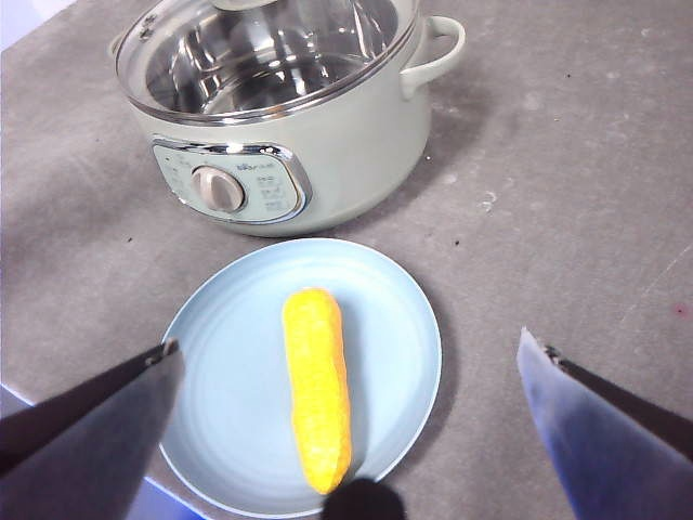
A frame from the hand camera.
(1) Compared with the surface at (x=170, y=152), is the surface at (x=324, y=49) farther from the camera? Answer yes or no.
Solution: Yes
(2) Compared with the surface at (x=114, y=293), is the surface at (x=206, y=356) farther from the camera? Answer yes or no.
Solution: No
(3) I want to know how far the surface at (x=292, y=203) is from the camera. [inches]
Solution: 14.2 in
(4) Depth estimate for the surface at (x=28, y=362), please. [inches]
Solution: 15.6 in
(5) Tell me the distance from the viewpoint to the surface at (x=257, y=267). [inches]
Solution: 15.5 in
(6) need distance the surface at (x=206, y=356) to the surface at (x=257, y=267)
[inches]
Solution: 3.1 in
